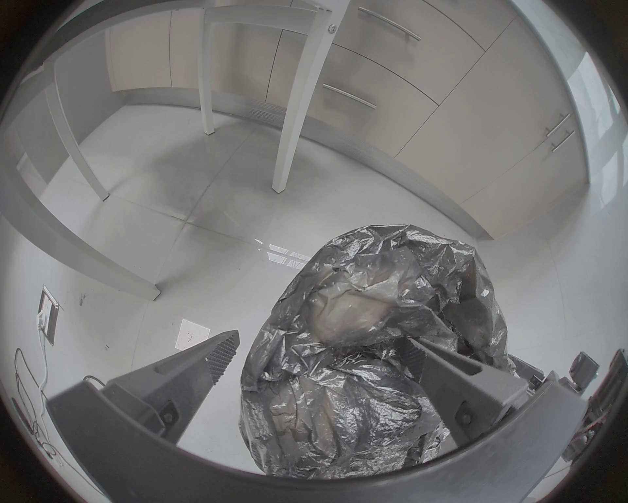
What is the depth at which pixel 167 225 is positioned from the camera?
0.301 meters

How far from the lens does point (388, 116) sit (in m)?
0.382

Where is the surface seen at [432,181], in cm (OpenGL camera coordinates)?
(44.8, 26.6, -52.9)

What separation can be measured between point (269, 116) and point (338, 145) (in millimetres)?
275

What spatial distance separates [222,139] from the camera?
43.8 cm

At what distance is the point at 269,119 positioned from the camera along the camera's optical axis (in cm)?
50.9

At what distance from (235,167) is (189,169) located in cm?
12.7

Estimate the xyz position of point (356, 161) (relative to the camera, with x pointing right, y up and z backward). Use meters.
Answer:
(0.166, 0.356, -0.607)

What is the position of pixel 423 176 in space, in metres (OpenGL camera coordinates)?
(0.405, 0.279, -0.526)

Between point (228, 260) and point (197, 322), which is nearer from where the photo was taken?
point (197, 322)

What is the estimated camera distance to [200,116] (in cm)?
44.8

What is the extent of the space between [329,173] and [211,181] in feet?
1.164

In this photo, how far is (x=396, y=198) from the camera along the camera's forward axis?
23.55 inches

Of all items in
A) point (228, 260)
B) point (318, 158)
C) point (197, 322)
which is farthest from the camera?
point (318, 158)

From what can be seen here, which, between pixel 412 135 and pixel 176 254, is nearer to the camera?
pixel 176 254

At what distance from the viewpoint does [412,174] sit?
0.557 meters

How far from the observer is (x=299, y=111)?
0.237 metres

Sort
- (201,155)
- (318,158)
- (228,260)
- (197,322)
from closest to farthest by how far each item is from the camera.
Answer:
(197,322)
(228,260)
(201,155)
(318,158)

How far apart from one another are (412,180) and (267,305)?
2.334 feet

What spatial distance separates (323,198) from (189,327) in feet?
1.468

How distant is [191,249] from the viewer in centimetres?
30.5

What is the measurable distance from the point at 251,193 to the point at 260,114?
1.188ft

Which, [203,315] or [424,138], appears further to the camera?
[424,138]
